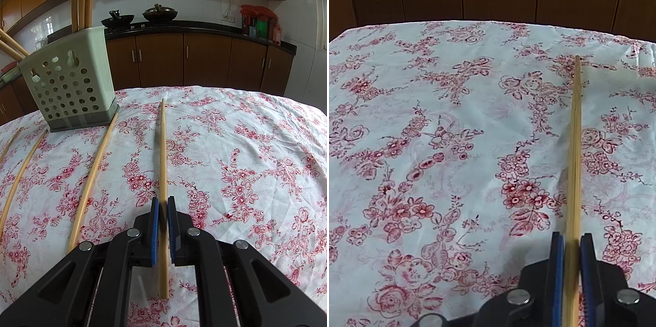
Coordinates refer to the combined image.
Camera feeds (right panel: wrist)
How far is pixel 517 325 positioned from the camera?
0.07m

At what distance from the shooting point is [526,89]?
0.676 feet

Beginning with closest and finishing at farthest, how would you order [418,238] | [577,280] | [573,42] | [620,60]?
[577,280] → [418,238] → [620,60] → [573,42]

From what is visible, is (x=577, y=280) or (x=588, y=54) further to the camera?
(x=588, y=54)

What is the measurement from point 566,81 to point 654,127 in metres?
0.08

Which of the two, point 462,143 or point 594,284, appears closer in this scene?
point 594,284

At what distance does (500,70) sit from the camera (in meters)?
0.23

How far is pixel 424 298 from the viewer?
0.376 ft

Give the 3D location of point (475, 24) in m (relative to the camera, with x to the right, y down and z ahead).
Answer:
(-0.029, -0.161, 0.303)

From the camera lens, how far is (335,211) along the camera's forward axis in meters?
0.15

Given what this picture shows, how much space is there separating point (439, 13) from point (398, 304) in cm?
151.0

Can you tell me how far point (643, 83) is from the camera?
0.21 m

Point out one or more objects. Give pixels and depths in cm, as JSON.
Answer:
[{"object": "bamboo chopstick", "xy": [575, 160], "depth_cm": 15.5}, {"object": "table", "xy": [365, 151], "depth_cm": 17.9}]

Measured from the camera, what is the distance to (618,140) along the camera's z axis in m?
0.17

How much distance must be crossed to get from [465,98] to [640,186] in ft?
0.44

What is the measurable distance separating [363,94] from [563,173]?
0.18 metres

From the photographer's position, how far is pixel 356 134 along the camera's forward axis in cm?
19.2

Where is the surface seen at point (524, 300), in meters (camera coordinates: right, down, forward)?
(0.007, 0.037, 0.071)
